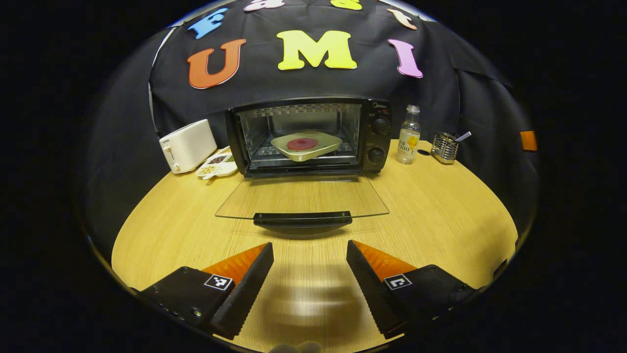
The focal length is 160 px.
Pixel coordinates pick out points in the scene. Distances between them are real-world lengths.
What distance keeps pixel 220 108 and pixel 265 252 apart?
68.1cm

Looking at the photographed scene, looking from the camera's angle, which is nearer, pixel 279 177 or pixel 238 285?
pixel 238 285

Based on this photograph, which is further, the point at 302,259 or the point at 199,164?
the point at 199,164

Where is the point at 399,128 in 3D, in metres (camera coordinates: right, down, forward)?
(0.422, -0.283, 0.630)

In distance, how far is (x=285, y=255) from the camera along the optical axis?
189 millimetres

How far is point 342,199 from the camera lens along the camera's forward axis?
0.925ft

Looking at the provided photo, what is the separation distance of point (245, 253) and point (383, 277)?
0.370 feet

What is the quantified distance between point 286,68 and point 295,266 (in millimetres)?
707

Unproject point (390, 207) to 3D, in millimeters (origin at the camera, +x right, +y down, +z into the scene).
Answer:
(141, 55, 253)

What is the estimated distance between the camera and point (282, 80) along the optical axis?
1.646 ft

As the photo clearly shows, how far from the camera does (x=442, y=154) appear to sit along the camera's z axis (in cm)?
36.6

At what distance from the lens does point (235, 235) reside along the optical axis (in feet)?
0.72

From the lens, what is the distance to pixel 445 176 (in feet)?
1.05

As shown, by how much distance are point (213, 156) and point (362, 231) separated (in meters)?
0.52

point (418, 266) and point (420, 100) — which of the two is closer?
point (418, 266)

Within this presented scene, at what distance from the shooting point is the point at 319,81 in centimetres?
51.3

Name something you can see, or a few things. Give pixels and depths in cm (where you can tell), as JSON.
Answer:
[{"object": "lowered glass door", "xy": [301, 198]}, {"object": "oven", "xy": [377, 140], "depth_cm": 27.8}, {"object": "table", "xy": [440, 205], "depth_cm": 23.7}]

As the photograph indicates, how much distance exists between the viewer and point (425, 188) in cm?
28.8
